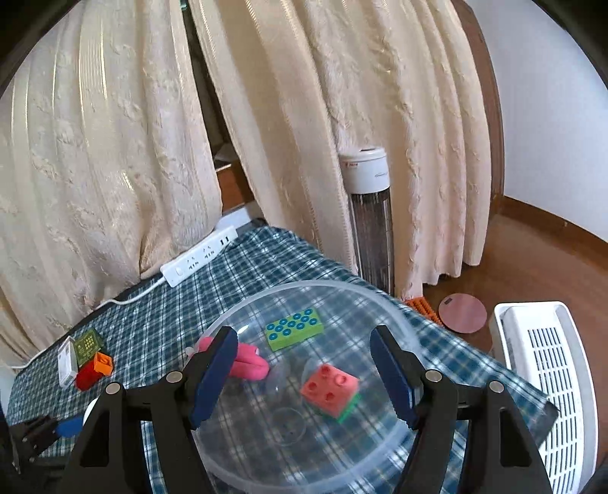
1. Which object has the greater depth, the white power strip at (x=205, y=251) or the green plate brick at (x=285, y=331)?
the white power strip
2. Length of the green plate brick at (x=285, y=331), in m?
around 0.061 m
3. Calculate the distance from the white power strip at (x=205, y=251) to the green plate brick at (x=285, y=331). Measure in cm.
around 30.6 cm
